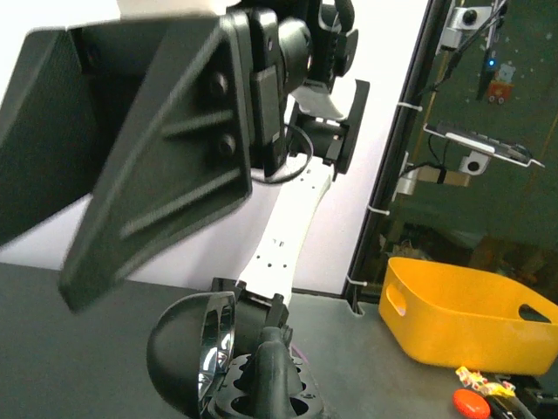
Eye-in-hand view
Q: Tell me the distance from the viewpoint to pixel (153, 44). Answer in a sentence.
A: Looking through the camera, pixel (153, 44) is about 13.7 centimetres away.
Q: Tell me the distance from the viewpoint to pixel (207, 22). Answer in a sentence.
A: Looking through the camera, pixel (207, 22) is about 11.4 centimetres away.
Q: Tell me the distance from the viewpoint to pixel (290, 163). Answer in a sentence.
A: Looking through the camera, pixel (290, 163) is about 51.0 centimetres away.
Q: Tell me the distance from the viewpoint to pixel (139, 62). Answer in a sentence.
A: Looking through the camera, pixel (139, 62) is about 14.2 centimetres away.
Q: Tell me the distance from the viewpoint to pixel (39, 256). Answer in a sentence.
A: Looking through the camera, pixel (39, 256) is about 68.5 centimetres away.
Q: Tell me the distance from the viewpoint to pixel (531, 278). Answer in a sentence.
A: Looking through the camera, pixel (531, 278) is about 301.1 centimetres away.
